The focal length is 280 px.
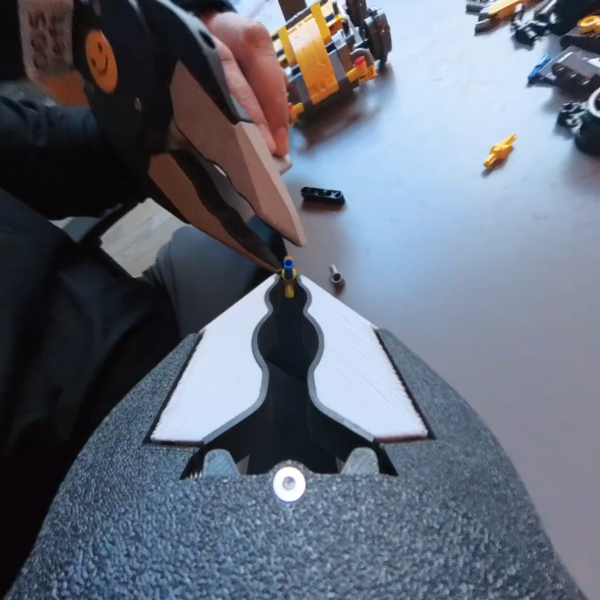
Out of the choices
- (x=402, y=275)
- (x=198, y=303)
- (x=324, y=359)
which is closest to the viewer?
(x=324, y=359)

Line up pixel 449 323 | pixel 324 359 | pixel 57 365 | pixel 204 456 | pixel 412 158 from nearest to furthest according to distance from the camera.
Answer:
pixel 204 456, pixel 324 359, pixel 449 323, pixel 412 158, pixel 57 365

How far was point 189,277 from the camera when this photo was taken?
0.407 metres

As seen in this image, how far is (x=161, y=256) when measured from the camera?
0.467 meters

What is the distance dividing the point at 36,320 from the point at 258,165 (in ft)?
0.843

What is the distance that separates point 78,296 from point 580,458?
0.389 meters

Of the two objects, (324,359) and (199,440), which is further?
(324,359)

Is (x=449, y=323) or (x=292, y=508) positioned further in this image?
(x=449, y=323)

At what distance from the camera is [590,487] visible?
0.103 metres

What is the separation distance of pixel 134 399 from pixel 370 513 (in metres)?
0.061

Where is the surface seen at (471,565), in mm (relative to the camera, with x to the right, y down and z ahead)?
(26, 40, 42)

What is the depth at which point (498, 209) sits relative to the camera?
16.2cm

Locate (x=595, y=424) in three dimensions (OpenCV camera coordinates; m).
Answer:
(0.114, 0.049, 0.110)

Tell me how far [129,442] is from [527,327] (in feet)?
0.534

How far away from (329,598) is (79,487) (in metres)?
0.050

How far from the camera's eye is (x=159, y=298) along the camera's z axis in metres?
0.381

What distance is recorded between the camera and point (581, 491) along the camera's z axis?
4.09 inches

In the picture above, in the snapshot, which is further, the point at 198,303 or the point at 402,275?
the point at 198,303

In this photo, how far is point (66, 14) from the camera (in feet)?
0.449

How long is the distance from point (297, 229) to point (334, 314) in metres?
0.063

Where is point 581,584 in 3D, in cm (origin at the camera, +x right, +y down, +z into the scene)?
(9.6, 9.7, 9.5)

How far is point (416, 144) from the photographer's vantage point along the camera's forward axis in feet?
0.683

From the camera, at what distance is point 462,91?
0.692 ft
